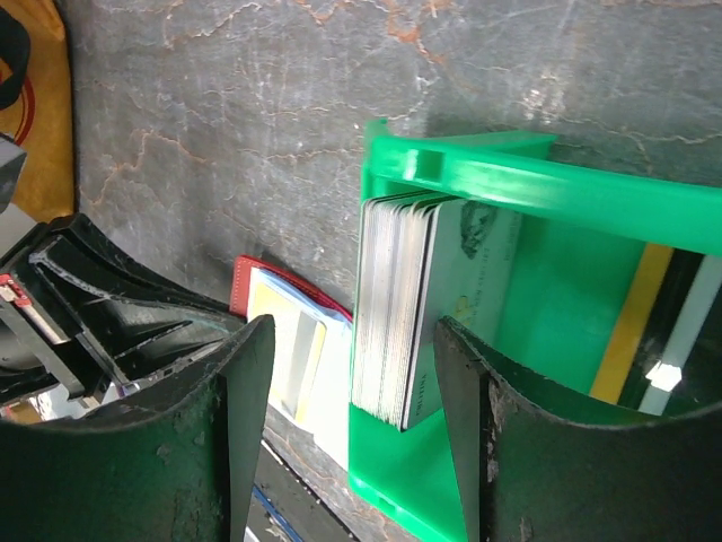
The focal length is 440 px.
Q: Estimate how far from the lens the spot at (293, 132) is. No need to be exact. Reply in plain English.
A: Maybe 235mm.
Q: Where along the depth axis is the spot at (694, 107), counting from the camera? No need to be exact. Reply in plain English.
A: Its depth is about 130mm.
Q: Camera-to-spot at (591, 119) range? No need to be exact. Reply in plain English.
A: Somewhere near 147mm.
Q: Are the camera and the spot at (654, 130) less than 200mm apart? Reply YES or NO.
A: YES
Q: Tell me which of the spot at (671, 352) and the spot at (104, 208) sits nearer to the lens. Reply in plain English.
A: Going with the spot at (671, 352).
Q: Not the pixel distance, the real one: how far is the spot at (293, 132) from the spot at (654, 130)? No need to be exact. Reply in plain English.
A: Close to 163mm.
Q: How far off is the spot at (346, 355) from whoever took this picture? No need to be exact. Reply in plain English.
A: 242mm or so.
Q: The spot at (671, 352) is how far from the spot at (104, 208)? No need to be exact. Reply in plain English.
A: Just about 449mm.
